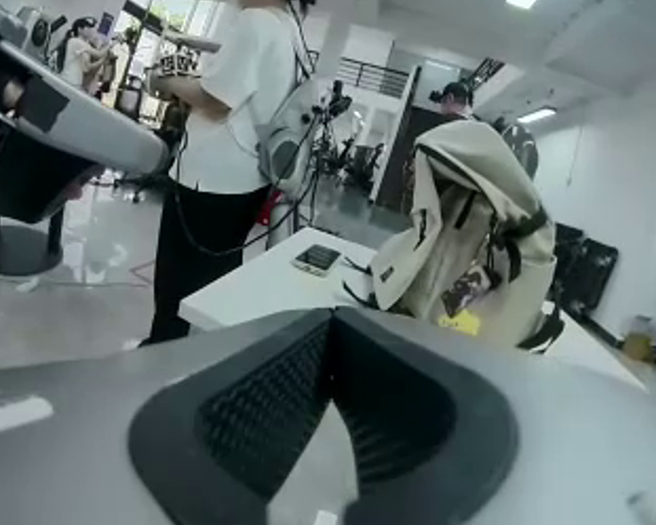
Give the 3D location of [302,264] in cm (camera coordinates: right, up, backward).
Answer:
(-5.1, -0.5, -66.3)

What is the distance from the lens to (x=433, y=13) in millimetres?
2656

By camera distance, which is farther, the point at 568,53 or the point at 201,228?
the point at 568,53

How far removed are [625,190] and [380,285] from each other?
375.1cm

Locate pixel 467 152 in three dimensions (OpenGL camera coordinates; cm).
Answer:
(22.2, 16.3, -45.5)

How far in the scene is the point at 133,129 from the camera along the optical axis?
14.0cm

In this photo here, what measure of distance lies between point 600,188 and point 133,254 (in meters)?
4.647

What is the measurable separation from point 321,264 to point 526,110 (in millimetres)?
5195

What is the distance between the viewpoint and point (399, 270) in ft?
1.749

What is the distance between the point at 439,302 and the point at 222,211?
2.155 feet

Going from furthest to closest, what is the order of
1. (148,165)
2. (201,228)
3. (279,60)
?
(201,228)
(279,60)
(148,165)

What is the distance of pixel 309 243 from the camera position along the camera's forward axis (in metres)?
0.802

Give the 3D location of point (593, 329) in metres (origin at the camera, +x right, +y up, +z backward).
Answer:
(2.723, -0.898, -2.891)

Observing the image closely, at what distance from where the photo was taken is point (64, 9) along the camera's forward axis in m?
3.063

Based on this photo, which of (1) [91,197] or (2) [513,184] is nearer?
(2) [513,184]

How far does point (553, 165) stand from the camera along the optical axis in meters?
3.977

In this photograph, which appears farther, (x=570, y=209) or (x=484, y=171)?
(x=570, y=209)

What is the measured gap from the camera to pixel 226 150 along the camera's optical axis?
834 millimetres

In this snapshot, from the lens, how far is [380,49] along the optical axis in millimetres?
3718

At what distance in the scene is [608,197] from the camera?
9.448ft

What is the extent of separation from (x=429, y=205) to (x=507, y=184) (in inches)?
5.11

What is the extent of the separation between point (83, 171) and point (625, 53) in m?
4.031

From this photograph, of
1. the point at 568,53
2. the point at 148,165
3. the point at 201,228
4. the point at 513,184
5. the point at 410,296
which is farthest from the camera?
the point at 568,53
